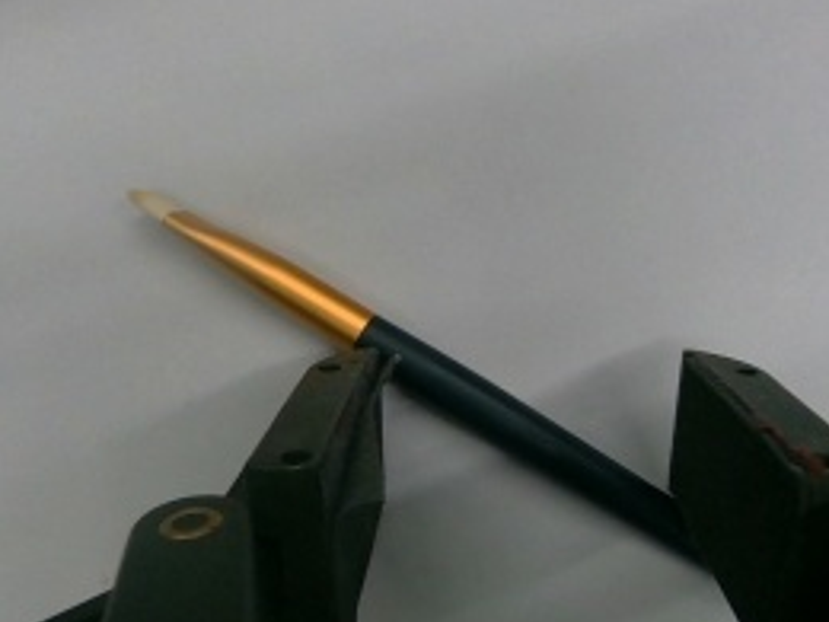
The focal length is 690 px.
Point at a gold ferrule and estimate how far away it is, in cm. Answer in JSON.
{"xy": [275, 275], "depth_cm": 10.8}
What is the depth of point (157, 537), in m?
0.06
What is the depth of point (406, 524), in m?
0.11
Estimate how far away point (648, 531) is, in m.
0.11
